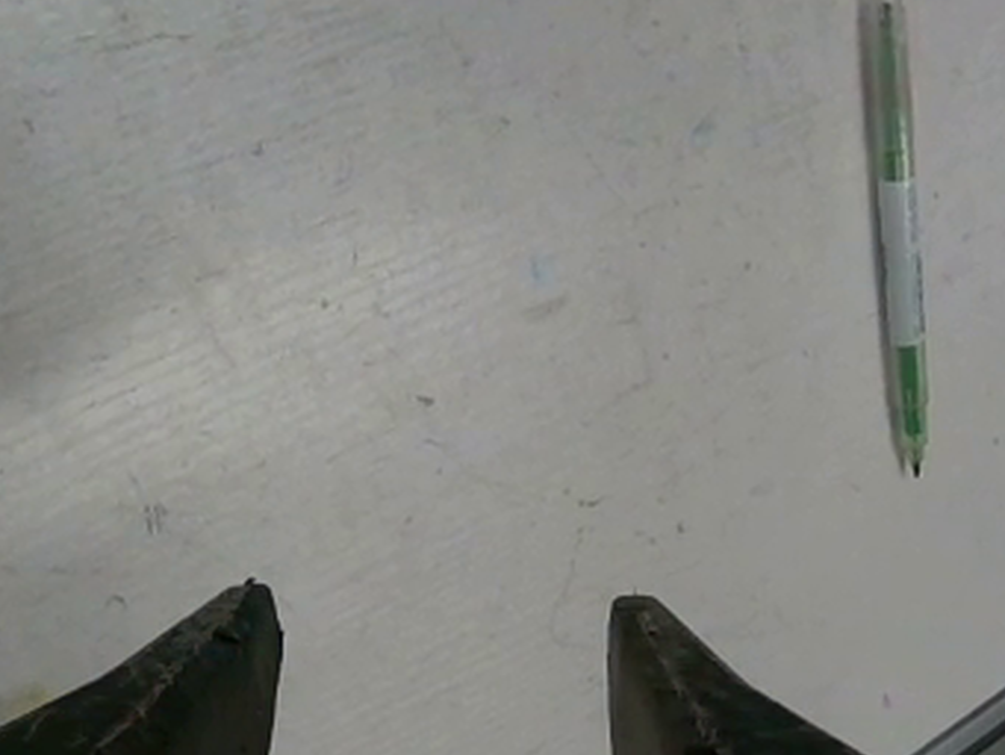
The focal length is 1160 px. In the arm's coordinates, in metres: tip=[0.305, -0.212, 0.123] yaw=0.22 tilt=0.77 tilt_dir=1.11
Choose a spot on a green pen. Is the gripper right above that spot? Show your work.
Green pen: pixel (891, 101)
Where the gripper would land: (180, 430)
Error right in the picture ≈ 0.193 m
Error up in the picture ≈ 0.065 m
Picture right, in the arm's axes = (cos(yaw), sin(yaw)) = (cos(0.22), sin(0.22)) = (0.976, 0.218)
Picture up, in the arm's axes = (-sin(yaw), cos(yaw)) = (-0.218, 0.976)
Move = error right × picture right + error up × picture up = 0.193 × (0.976, 0.218) + 0.065 × (-0.218, 0.976) = (0.174, 0.106) m
New position = tip + move = (0.305, -0.212) + (0.174, 0.106) = (0.479, -0.106) m
Length of the move = √(0.174² + 0.106²) = 0.204 m
Lined up (within 0.02 m)? 0.204 ≥ 0.02, so no
